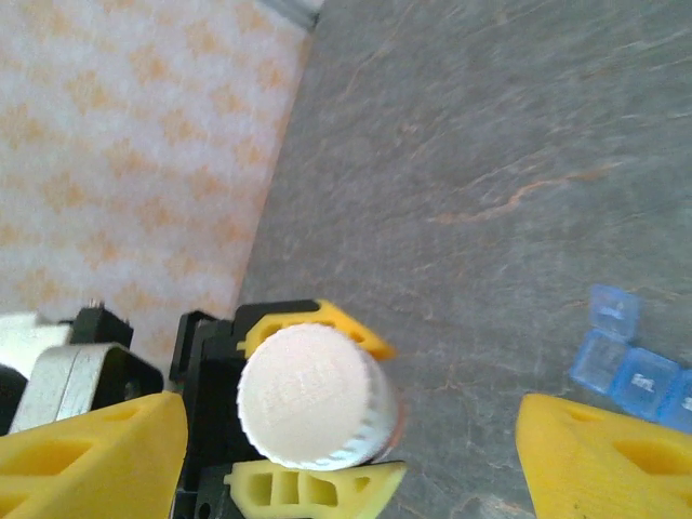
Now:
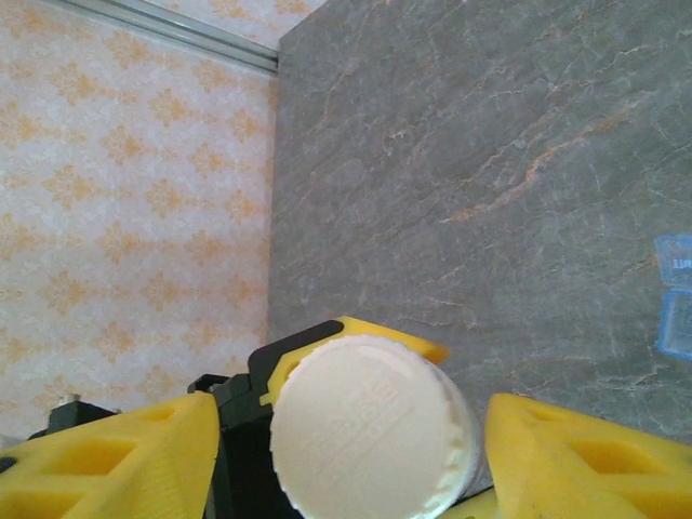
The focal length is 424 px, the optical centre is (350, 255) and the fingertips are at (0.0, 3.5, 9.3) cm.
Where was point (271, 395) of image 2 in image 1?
[247, 344]
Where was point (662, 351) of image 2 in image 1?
[572, 378]
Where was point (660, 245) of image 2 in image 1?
[595, 292]
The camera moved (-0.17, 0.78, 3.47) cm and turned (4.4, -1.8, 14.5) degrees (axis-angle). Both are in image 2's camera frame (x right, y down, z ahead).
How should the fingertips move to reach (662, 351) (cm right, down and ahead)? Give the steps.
Same point in image 1: (572, 378)
Lens distortion: small
With the camera's turn undone = (572, 378) rotated by (-4.4, 1.8, -14.5) degrees = (623, 352)
Shift in x = 623 - 662 = -39 px
Pixels from centre = 623 - 350 = 273 px
Depth = (focal length · move right - pixels from centre · move ahead) / shift = (424 · (-0.17) - 273 · 3.47) / (-39) = (-72.08 - 947.31) / (-39) = -1019.39 / (-39) = 26.1 cm
Right of the camera ≈ 19.4 cm
Down from the camera ≈ 6.0 cm
From the fingertips = (right, down, depth) - fingertips = (19.4, 6.0, 26.1) - (0.0, 3.5, 9.3) = (19.4, 2.5, 16.8) cm
Between the fingers? no
